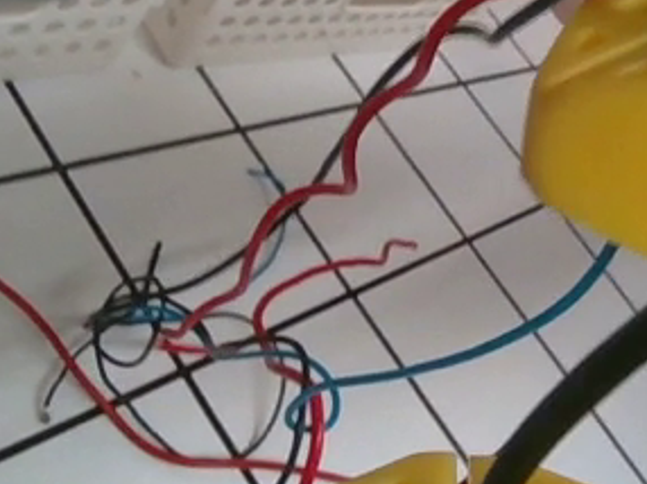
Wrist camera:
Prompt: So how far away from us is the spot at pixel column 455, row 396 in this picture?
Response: Roughly 42.6 centimeters

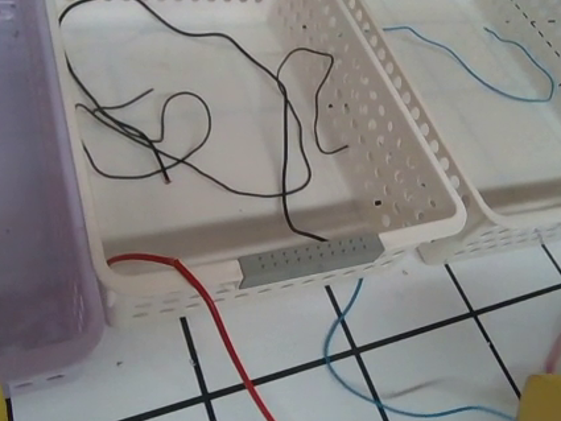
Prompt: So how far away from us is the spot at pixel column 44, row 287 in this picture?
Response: Roughly 29.1 centimeters

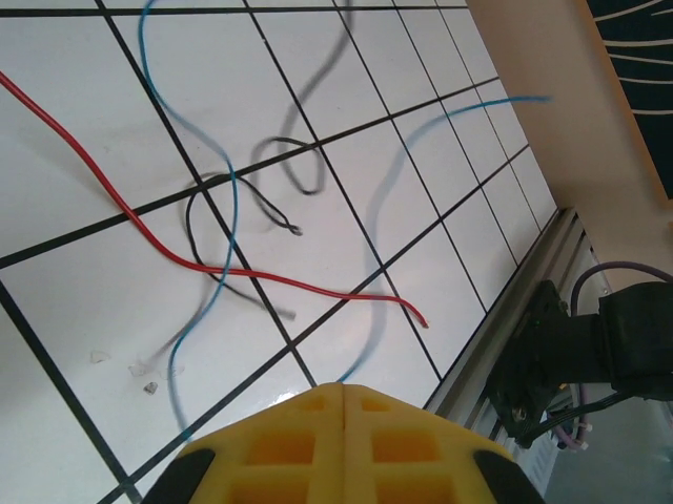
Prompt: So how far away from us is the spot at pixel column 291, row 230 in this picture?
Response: Roughly 25.6 centimeters

